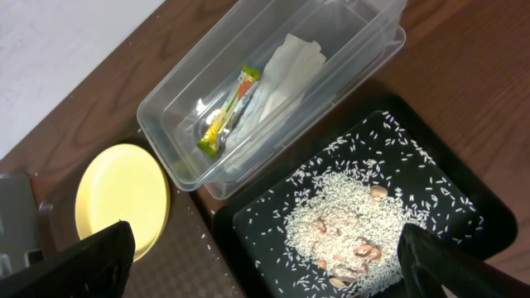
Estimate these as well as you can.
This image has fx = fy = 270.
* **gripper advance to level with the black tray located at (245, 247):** 19.7 cm.
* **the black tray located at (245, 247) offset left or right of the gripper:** Left: 2.4 cm.
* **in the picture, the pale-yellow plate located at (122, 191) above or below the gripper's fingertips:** Above.
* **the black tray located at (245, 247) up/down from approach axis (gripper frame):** Down: 19.6 cm.
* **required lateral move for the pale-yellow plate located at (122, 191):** Left.
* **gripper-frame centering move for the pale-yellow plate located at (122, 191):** Left: 23.1 cm / down: 17.5 cm.
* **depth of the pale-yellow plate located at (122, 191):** 43.7 cm.
